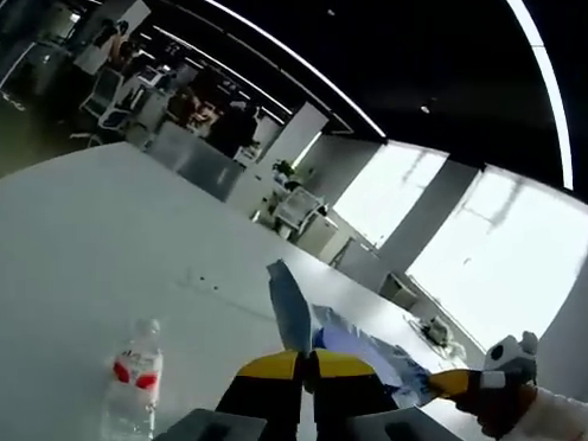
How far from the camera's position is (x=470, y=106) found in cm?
219.8

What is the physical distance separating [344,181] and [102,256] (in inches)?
195.11

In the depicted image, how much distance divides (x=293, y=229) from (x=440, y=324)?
246.9 centimetres

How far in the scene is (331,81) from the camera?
3.652 m

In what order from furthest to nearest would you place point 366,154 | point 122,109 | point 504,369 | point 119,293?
1. point 366,154
2. point 122,109
3. point 119,293
4. point 504,369

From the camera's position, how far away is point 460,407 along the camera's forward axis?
0.581ft

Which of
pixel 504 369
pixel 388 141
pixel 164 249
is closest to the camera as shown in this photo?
pixel 504 369

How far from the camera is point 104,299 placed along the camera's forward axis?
25.5 cm

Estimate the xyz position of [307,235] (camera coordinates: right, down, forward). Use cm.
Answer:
(19.2, 20.8, 353.9)

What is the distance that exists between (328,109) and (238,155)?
328.0 centimetres

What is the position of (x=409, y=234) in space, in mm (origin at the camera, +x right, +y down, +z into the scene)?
(1485, 158, 2986)

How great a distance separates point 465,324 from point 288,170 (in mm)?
3076

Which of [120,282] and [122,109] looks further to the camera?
[122,109]

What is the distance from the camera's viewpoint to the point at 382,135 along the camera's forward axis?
4.381m

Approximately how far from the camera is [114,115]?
1926 millimetres

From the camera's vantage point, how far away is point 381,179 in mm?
4139

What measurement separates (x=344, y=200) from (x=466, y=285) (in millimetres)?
2907

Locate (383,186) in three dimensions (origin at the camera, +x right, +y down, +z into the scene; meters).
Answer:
(1.476, -0.578, 3.958)

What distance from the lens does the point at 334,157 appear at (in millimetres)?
5950

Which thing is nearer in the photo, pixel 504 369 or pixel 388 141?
pixel 504 369

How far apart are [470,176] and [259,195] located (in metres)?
2.773

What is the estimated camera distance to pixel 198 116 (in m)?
2.067

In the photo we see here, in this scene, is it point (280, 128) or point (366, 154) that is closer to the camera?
point (366, 154)
